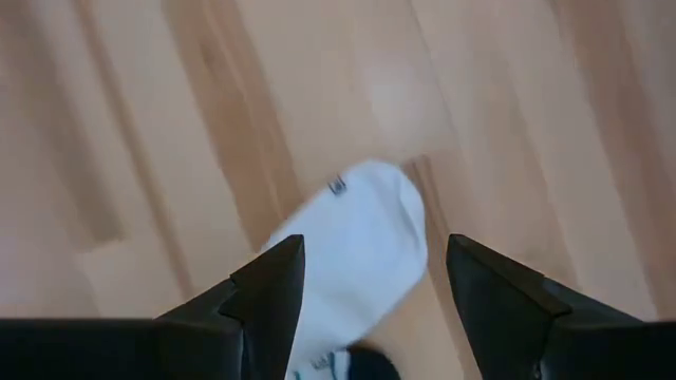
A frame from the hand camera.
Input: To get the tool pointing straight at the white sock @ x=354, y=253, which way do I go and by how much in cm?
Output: 0 centimetres to the left and 4 centimetres down.
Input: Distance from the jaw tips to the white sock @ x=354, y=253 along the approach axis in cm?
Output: Roughly 7 centimetres.
